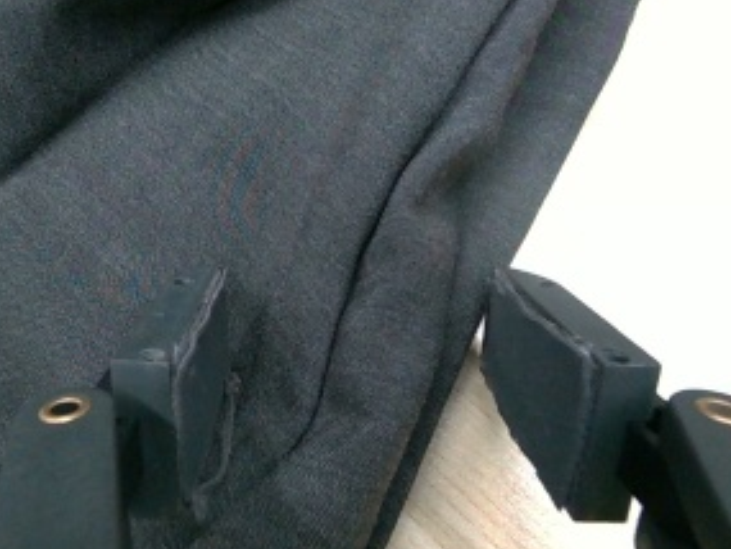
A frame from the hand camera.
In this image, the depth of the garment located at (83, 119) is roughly 15 centimeters.
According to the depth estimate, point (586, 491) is 8 centimeters from the camera.
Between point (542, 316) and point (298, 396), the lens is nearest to point (542, 316).
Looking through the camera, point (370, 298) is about 12 centimeters away.
